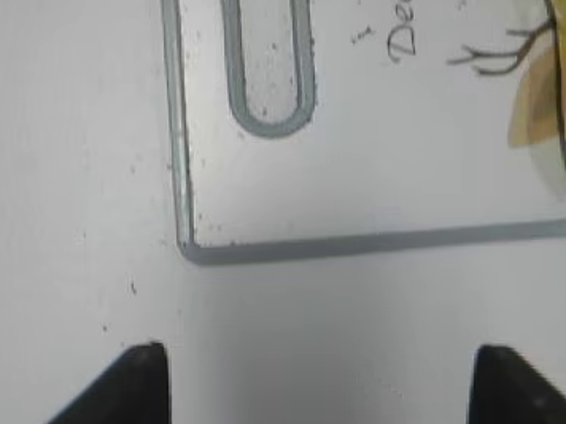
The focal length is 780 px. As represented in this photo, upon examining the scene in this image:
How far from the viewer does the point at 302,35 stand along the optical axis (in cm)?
36.3

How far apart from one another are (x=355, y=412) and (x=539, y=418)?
0.937 ft

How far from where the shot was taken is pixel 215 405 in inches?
14.51

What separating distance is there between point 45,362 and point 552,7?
0.948ft

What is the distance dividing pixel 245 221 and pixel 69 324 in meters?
0.094

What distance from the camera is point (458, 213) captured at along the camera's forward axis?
36.7cm

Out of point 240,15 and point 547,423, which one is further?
point 240,15

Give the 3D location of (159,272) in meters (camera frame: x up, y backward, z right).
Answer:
(-0.028, -0.367, -0.057)

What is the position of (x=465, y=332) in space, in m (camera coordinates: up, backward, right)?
(-0.058, -0.372, 0.087)

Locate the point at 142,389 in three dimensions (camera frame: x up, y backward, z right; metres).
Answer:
(-0.023, -0.102, -0.018)

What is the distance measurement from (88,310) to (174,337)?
0.041 metres

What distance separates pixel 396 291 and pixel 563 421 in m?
0.279

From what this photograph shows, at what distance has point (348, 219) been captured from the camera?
0.366 meters

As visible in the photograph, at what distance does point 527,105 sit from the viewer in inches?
14.47

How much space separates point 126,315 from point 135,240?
0.035m

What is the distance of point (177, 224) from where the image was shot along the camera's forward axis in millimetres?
364

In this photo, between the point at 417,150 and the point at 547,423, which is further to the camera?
the point at 417,150

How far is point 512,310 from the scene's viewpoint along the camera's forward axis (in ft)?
1.223

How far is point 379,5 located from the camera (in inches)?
14.36

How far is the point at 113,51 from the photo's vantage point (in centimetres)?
36.5
